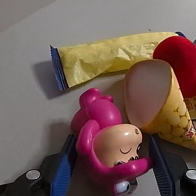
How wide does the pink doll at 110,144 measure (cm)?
around 3.6 centimeters

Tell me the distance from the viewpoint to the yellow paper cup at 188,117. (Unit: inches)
around 4.2 inches

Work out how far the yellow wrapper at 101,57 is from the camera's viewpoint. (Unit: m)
around 0.151 meters

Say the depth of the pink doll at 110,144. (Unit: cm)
around 9.3 centimeters

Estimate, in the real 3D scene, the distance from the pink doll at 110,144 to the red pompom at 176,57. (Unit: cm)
around 6.8 centimeters

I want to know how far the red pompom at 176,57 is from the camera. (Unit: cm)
around 11.3 centimeters

